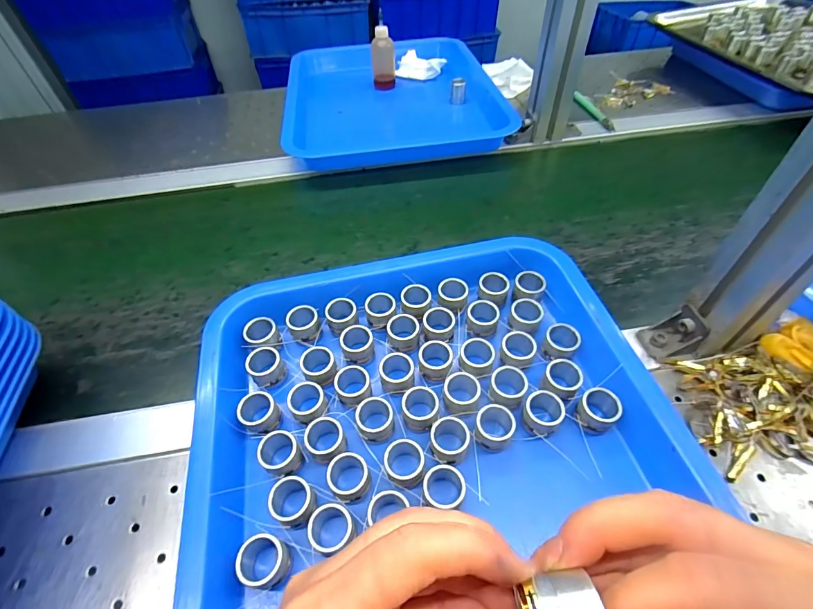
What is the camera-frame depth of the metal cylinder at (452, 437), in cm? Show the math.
Edges: (450, 416), (450, 463)
Real size across the line of sight ~ 3.1 cm
Size in the image = 463 - 416 = 47 px
Focal length ~ 410 px
Depth = focal length * real size / size in the image = 410 * 3.1 / 47 = 27.0 cm
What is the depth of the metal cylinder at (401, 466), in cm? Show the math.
Edges: (404, 439), (404, 487)
Real size across the line of sight ~ 3.1 cm
Size in the image = 487 - 439 = 48 px
Depth = focal length * real size / size in the image = 410 * 3.1 / 48 = 26.5 cm
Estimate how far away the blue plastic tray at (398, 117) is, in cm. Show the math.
Edges: (280, 139), (521, 117)
Real size across the line of sight ~ 37.7 cm
Size in the image = sqrt((521 - 280)**2 + (139 - 117)**2) = 242 px
Depth = focal length * real size / size in the image = 410 * 37.7 / 242 = 63.9 cm
